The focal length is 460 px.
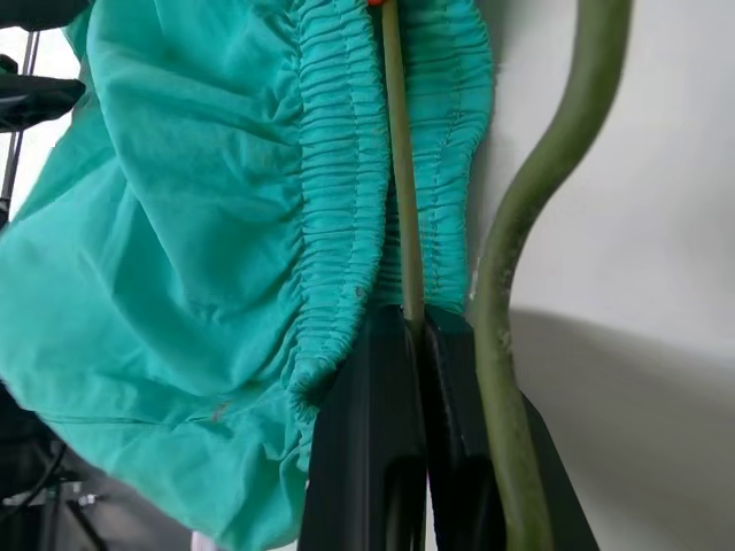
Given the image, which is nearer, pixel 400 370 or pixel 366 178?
pixel 400 370

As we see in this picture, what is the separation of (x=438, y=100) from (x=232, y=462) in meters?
0.10

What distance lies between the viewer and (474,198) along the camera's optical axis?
0.319 ft

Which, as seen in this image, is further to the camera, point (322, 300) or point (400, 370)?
point (322, 300)

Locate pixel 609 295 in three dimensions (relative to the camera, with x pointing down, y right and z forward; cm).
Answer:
(0.4, 4.8, 8.8)

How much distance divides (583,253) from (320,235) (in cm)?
5.3

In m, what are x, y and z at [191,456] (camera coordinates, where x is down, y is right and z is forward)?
(0.046, -0.043, 0.113)

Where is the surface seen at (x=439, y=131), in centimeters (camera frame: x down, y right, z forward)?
(-3.0, 1.6, 9.4)

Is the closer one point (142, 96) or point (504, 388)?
point (504, 388)

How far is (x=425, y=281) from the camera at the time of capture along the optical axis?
95 mm

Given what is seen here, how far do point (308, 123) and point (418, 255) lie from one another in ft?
0.12

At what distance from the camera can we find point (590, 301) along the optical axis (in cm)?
8.9

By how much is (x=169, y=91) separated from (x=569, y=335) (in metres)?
0.10

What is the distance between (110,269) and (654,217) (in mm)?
123

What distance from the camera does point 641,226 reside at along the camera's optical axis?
0.09 m

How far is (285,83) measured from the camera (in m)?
0.10

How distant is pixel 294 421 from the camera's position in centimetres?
9.6

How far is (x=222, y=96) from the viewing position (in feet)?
0.34

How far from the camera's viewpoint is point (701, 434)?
0.08m

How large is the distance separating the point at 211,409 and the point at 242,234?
4.5 cm

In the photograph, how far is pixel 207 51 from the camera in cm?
10.6
